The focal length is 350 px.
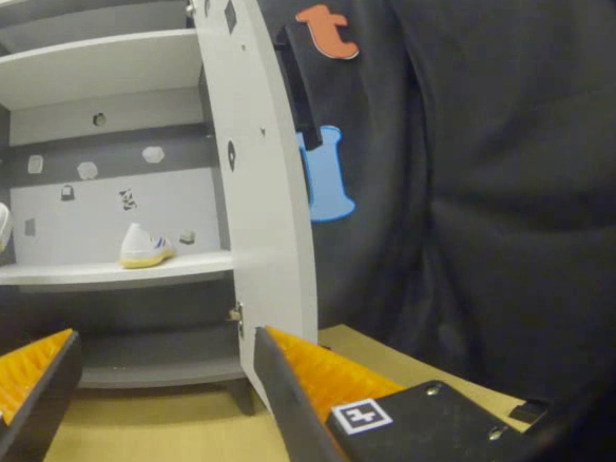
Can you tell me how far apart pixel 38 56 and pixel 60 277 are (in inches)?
17.79

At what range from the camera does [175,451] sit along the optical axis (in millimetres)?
375

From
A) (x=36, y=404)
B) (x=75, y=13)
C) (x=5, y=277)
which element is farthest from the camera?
(x=75, y=13)

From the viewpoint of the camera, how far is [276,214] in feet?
0.953

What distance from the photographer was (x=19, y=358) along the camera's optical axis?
86 mm

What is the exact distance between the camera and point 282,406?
0.374 ft

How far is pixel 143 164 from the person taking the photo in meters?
0.684

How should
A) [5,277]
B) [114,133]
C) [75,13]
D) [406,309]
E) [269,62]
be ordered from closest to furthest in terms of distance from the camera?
[269,62], [5,277], [75,13], [114,133], [406,309]

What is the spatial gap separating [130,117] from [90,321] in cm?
55.7

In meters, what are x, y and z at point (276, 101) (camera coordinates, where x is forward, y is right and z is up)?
(0.249, -0.019, 0.113)

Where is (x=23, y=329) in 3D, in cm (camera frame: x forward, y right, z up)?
(51.3, -57.4, -27.4)

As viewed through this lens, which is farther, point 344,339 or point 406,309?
point 406,309

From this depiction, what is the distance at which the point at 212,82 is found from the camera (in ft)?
1.404

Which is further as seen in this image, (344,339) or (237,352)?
(344,339)

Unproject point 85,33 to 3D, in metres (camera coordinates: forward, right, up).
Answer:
(0.531, -0.467, 0.529)

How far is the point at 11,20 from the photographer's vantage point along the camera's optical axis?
0.357m

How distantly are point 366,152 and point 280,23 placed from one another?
565mm

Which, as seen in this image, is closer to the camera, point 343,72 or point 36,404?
point 36,404

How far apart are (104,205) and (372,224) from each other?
2.561ft

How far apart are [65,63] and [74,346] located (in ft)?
2.035

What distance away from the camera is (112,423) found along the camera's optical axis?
0.418 metres

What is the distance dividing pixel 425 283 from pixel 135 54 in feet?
3.922

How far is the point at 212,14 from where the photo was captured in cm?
33.6
